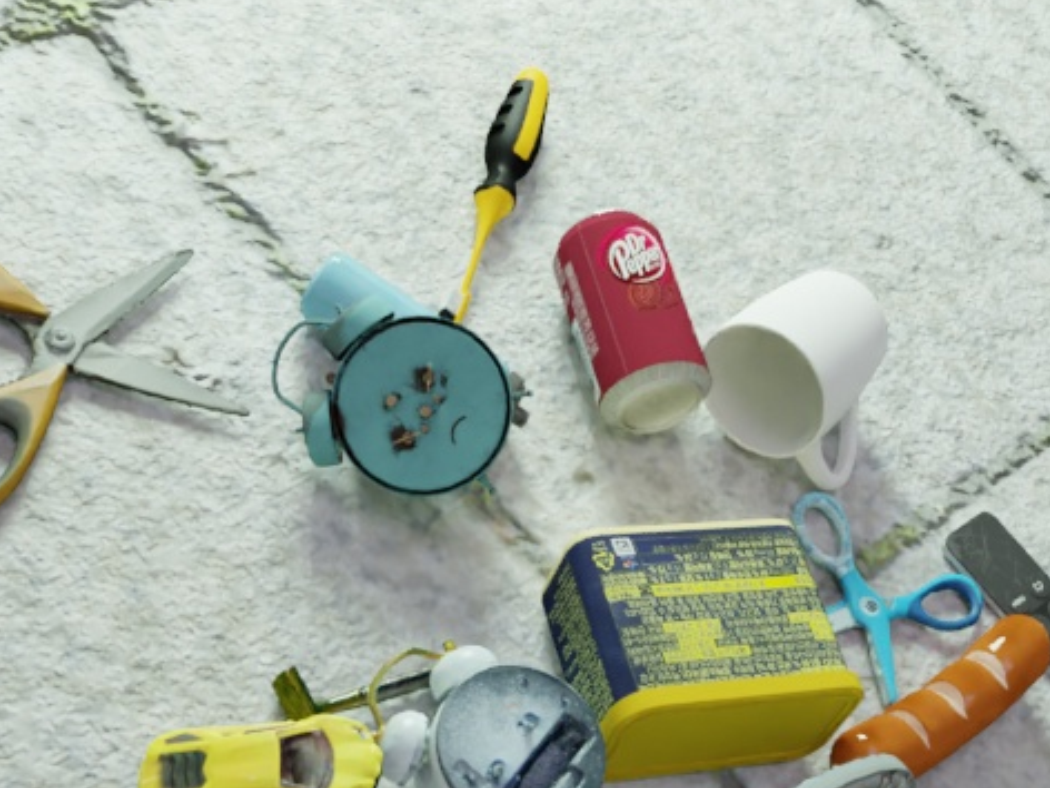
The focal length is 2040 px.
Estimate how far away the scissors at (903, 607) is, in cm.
111.5
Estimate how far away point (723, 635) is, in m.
0.98
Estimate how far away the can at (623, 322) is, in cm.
110.9
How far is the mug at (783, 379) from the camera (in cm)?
113.8
